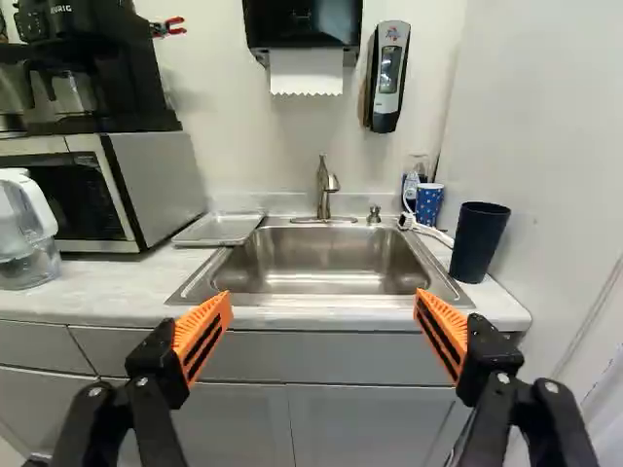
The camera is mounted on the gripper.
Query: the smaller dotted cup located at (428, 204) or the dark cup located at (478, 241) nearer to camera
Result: dark cup
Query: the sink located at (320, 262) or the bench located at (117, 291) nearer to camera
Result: bench
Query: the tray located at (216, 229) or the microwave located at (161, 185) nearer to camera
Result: microwave
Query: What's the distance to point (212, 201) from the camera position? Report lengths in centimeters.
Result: 96.6
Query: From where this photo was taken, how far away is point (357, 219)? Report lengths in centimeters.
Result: 91.2
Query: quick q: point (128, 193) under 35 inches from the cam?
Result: Yes.
